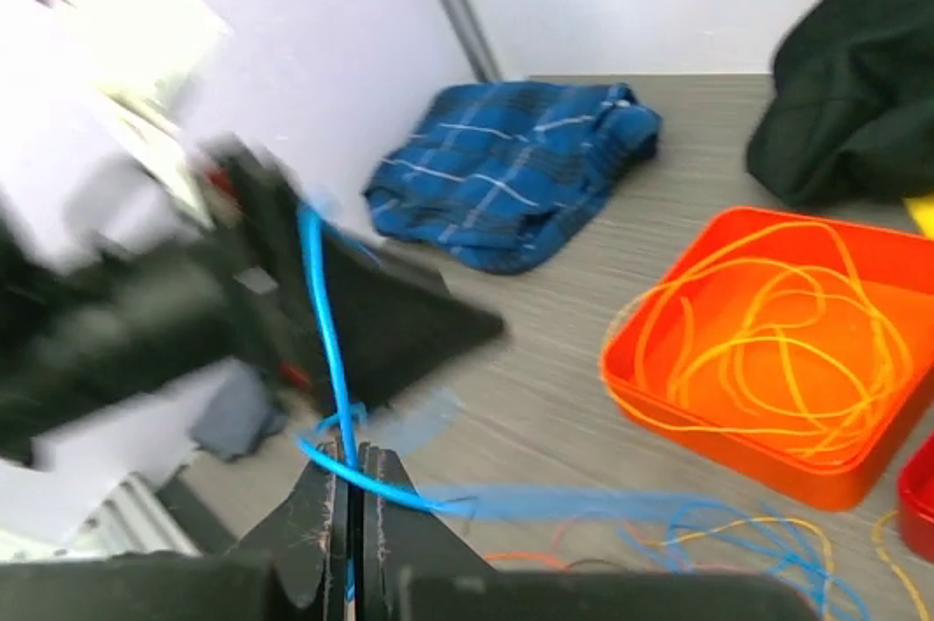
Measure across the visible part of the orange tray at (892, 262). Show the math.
Actual size ≈ 19.6 cm
Edge pixels: (725, 464), (841, 221)
Apparent size = √((841 − 725)² + (464 − 221)²) = 269 px
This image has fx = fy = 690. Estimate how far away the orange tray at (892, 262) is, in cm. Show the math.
Distance = focal length × actual size ÷ apparent size = 690 × 19.6 ÷ 269 = 50.3 cm
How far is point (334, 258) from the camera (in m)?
0.24
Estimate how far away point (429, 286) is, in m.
0.26
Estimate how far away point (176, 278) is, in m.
0.25
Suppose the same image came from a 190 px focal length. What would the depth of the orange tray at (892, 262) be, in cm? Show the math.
Distance = focal length × actual size ÷ apparent size = 190 × 19.6 ÷ 269 = 13.8 cm
